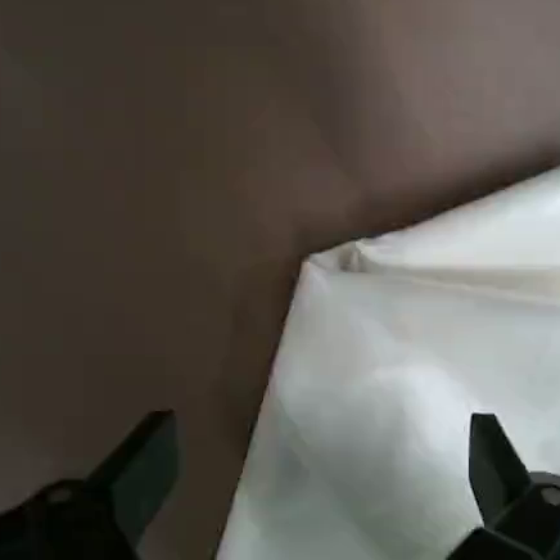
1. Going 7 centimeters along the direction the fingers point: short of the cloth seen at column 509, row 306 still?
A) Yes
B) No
A
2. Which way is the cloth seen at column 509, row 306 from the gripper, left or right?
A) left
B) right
B
